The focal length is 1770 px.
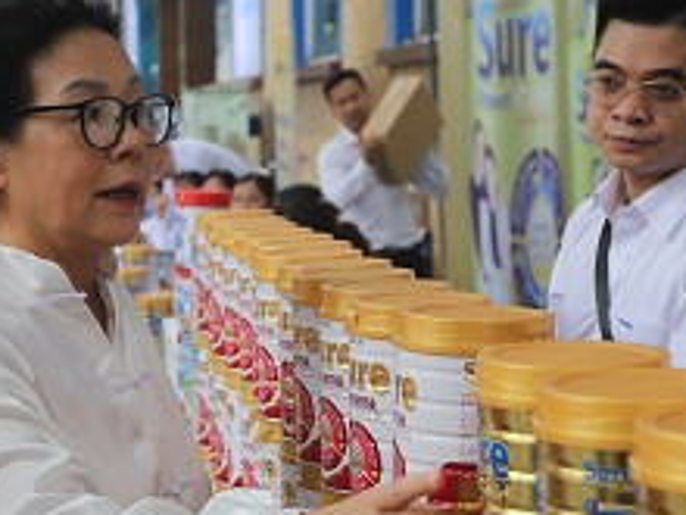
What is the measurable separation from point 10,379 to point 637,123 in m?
2.07

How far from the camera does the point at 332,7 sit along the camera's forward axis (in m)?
15.6

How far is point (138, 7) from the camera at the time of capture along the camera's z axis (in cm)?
3484

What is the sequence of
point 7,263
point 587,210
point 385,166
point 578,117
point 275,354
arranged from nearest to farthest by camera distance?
point 7,263 → point 275,354 → point 587,210 → point 578,117 → point 385,166

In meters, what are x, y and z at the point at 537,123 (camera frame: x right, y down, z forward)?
(0.79, -0.55, 7.35)

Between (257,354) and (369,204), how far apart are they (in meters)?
6.05

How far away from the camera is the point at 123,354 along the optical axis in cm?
265

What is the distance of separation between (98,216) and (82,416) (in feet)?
0.98

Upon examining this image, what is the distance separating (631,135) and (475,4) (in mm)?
4160

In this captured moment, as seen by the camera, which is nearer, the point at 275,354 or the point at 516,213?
the point at 275,354

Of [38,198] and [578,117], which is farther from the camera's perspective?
[578,117]

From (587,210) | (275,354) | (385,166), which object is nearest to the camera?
(275,354)

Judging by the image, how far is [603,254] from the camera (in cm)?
420

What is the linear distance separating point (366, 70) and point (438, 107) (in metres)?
4.19

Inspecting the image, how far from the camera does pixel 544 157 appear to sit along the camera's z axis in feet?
24.0

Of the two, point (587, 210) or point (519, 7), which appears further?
point (519, 7)

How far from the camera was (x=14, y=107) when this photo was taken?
254 cm

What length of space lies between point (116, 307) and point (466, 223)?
600cm

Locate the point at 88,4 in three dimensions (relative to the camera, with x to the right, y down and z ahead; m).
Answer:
(-0.39, -0.39, 2.70)

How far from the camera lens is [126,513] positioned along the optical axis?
2033 mm

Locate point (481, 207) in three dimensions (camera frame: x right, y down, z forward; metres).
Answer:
(0.64, -0.23, 8.34)

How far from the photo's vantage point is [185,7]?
2611 centimetres

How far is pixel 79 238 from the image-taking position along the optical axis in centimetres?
255
